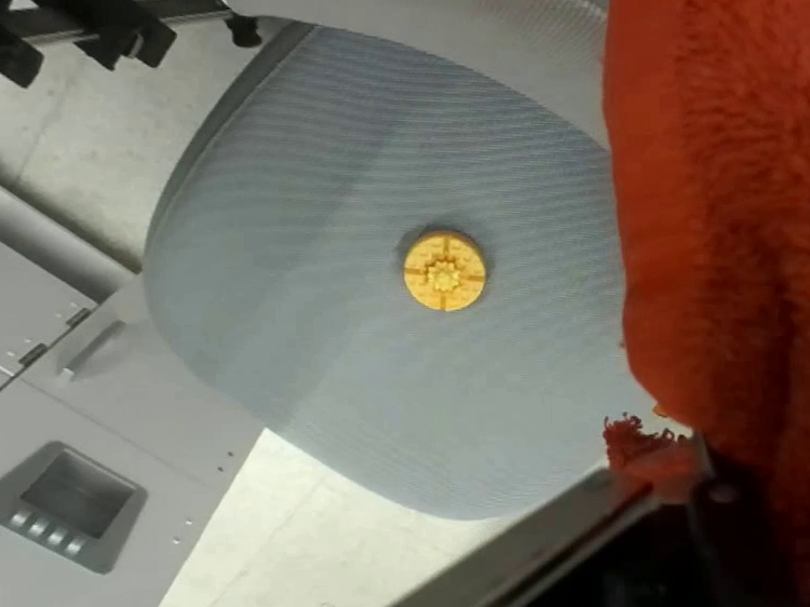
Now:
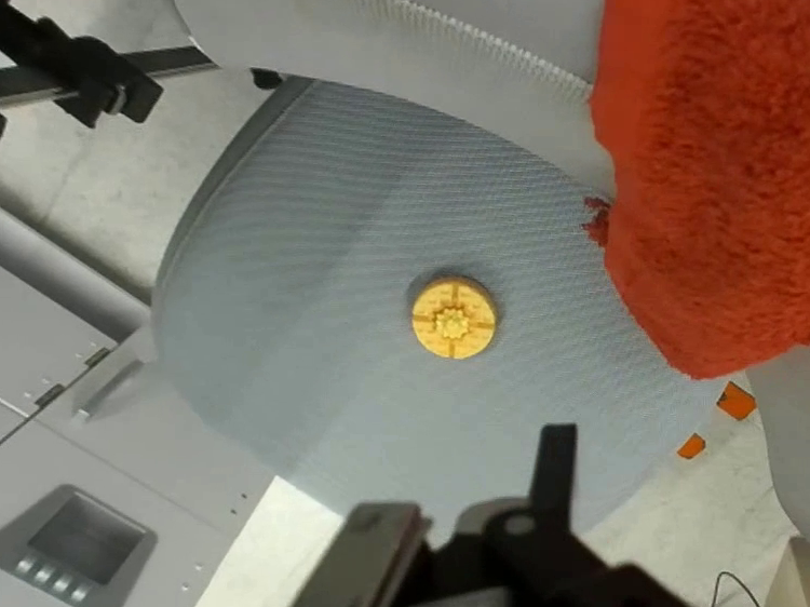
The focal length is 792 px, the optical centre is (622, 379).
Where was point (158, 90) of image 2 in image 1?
[172, 35]
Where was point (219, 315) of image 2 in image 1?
[212, 269]
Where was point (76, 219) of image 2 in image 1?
[49, 179]
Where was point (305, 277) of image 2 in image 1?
[298, 230]
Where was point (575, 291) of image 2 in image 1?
[563, 244]
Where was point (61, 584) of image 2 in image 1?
[55, 537]
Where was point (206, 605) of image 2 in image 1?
[187, 569]
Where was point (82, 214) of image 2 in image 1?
[55, 174]
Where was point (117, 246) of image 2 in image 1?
[92, 207]
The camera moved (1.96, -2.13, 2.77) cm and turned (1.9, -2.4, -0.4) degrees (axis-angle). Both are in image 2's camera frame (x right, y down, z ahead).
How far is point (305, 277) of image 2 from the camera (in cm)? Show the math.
Match in image 1: (298, 230)
Lens distortion: small
Corrected for the turn = (298, 230) rotated by (-1.9, 2.4, 0.4) degrees = (339, 257)
Disparity in x = 339 - 305 = 34 px
Pixels from centre = 339 - 622 = -283 px
Depth = (focal length × move right - pixels from centre × move ahead) / disparity = (792 × 1.96 - (-283) × 2.77) / 34 = (1552.32 - (-783.91)) / 34 = 2336.23 / 34 = 68.7 cm
